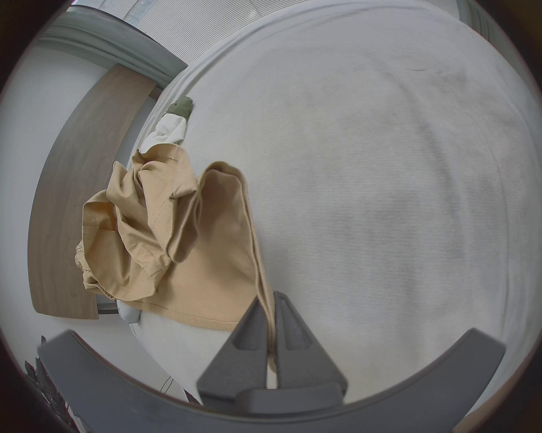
Please compare pixel x=334, y=217 and pixel x=176, y=303 and say which is nearer to the camera.
Answer: Pixel x=334, y=217.
How far from pixel x=176, y=303 is pixel x=336, y=238? Roughly is fine. Don't use digits.
Answer: One hundred ninety-two millimetres.
between pixel x=188, y=299 and pixel x=327, y=135 which is further from camera
Answer: Pixel x=188, y=299.
Where along the depth axis is pixel x=336, y=176, counting from the camera? Roughly is fine. Don't use digits.
Answer: Ninety-five millimetres.
How far back from the lens is pixel x=336, y=238? Roughly is fine. Don't use digits.
Answer: Eighty-eight millimetres.
